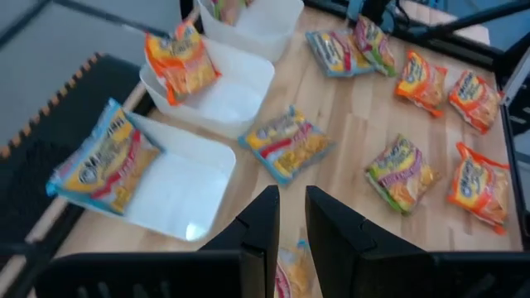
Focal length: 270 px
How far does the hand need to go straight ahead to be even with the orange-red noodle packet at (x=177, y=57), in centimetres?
37.1 cm.

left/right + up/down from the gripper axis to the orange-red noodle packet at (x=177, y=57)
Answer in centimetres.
Left by 16.0 cm; up by 5.1 cm.

